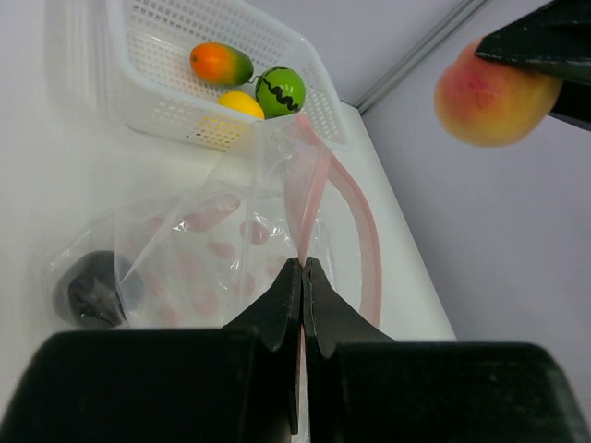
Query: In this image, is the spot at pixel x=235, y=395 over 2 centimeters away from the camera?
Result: Yes.
